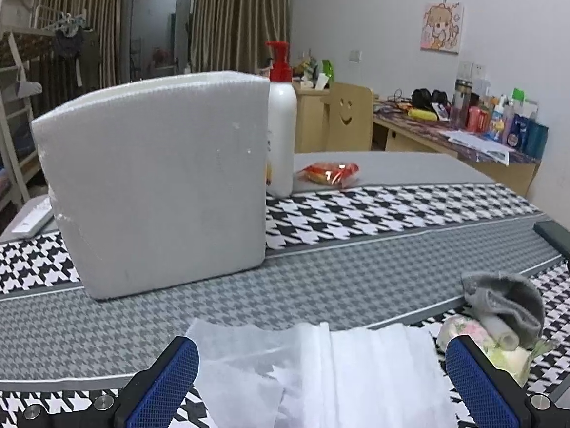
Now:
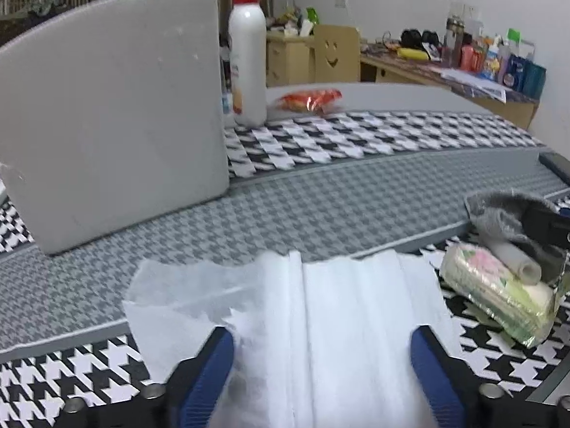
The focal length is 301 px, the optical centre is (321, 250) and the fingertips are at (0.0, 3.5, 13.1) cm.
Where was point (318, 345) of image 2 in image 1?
[342, 396]
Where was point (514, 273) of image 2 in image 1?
[496, 342]
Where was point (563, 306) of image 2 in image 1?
[540, 365]
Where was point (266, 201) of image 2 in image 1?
[296, 274]
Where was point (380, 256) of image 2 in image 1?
[390, 328]
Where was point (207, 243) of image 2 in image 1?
[249, 309]
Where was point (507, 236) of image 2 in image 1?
[493, 310]
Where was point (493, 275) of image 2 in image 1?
[479, 344]
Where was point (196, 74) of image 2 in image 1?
[246, 165]
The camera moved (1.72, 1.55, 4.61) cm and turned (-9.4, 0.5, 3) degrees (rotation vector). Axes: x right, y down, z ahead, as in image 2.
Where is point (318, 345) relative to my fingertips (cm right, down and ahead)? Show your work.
In image 1: (342, 396)
Lens distortion: too large to triangulate
Depth: about 13.9 cm
Right of the camera = (x - centre x) * depth / focal length = (318 - 321) * 13.9 / 301 = -0.1 cm
Down from the camera = (y - centre y) * depth / focal length = (345 - 250) * 13.9 / 301 = 4.4 cm
From the fingertips = (right, down, depth) - fingertips = (-0.1, 4.4, 13.9) - (0.0, 3.5, 13.1) = (-0.1, 0.9, 0.8) cm
Between the fingers? maybe
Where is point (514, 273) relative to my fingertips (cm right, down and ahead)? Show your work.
In image 1: (496, 342)
Lens distortion: too large to triangulate
Depth: about 14.6 cm
Right of the camera: about 11.0 cm
Down from the camera: about 1.3 cm
From the fingertips = (right, down, depth) - fingertips = (11.0, 1.3, 14.6) - (0.0, 3.5, 13.1) = (11.0, -2.2, 1.5) cm
Between the fingers? no
